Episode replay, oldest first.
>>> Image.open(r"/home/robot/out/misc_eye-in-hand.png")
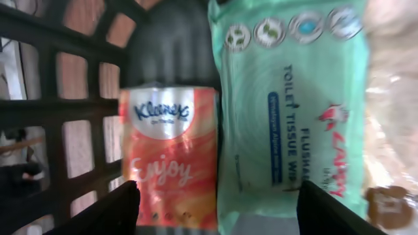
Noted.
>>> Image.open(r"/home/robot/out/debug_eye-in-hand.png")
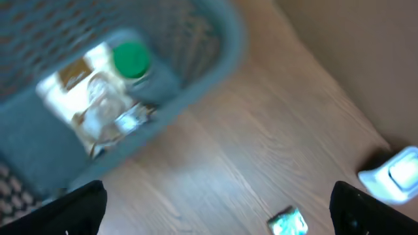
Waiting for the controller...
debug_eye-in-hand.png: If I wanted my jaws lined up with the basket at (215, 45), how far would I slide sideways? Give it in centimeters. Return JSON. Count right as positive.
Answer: {"right_cm": 0.8}
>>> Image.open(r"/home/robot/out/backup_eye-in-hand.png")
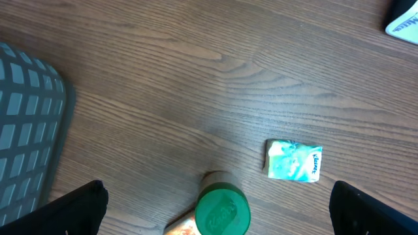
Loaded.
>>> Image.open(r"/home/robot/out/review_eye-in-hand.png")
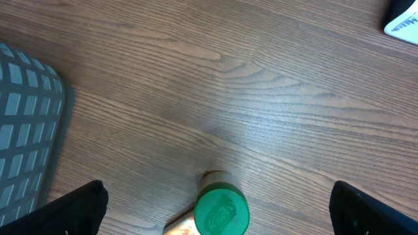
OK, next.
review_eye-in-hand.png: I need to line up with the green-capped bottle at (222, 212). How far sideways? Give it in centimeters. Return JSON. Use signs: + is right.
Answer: {"right_cm": 1.5}
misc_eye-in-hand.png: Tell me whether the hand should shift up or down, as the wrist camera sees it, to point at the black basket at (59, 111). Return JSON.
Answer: {"value": "up"}
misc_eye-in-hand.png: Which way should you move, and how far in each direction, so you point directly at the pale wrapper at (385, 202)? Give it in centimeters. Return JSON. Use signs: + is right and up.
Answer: {"right_cm": 8.9, "up_cm": -1.2}
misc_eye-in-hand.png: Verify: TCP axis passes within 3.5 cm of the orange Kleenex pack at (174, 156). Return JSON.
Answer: {"value": true}
